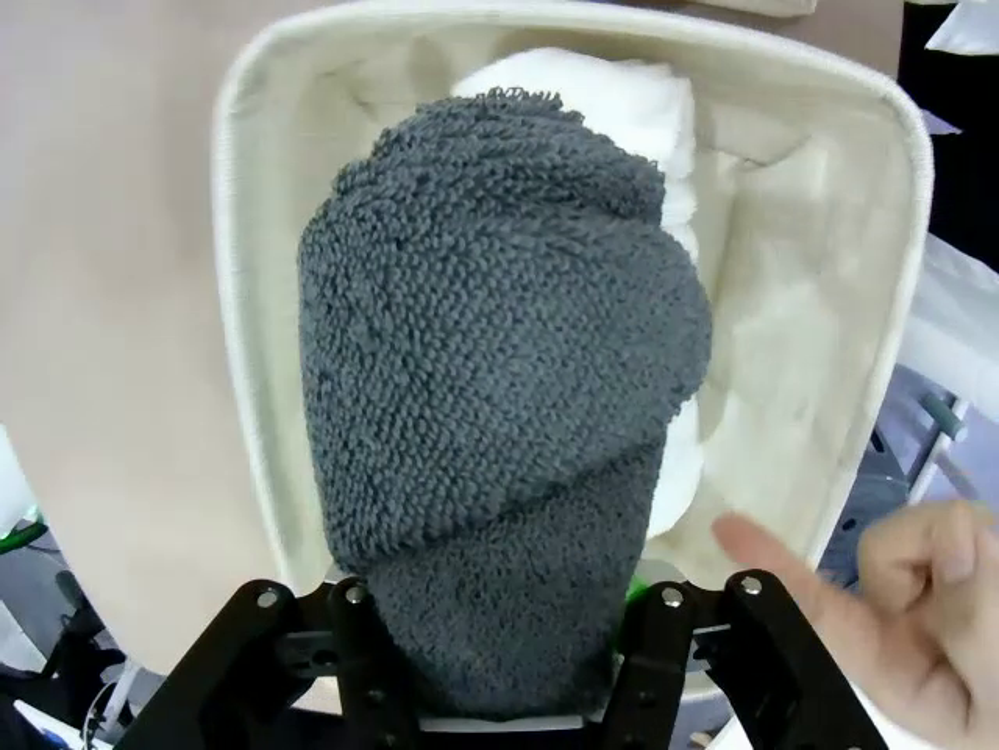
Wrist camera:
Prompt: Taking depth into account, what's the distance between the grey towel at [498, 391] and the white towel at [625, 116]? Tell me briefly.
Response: They're about 0.118 m apart.

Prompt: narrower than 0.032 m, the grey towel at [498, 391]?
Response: No.

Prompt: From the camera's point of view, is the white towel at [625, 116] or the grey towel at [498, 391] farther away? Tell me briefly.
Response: The white towel is more distant.

